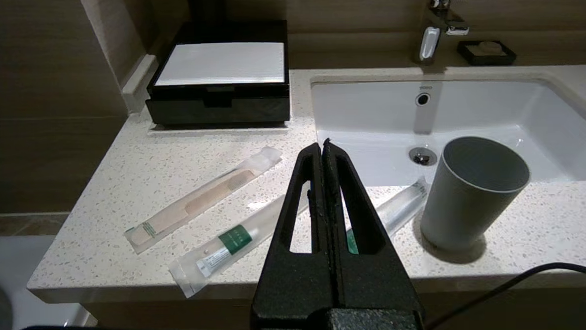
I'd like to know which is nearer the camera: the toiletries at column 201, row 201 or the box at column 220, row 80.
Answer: The toiletries
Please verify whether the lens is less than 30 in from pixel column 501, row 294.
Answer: Yes
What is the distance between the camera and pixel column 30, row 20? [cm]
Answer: Around 44.5 cm
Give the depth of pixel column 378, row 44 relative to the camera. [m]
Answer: Around 0.702 m
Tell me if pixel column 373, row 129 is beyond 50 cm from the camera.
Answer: Yes
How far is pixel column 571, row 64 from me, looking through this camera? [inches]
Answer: Around 26.1 in
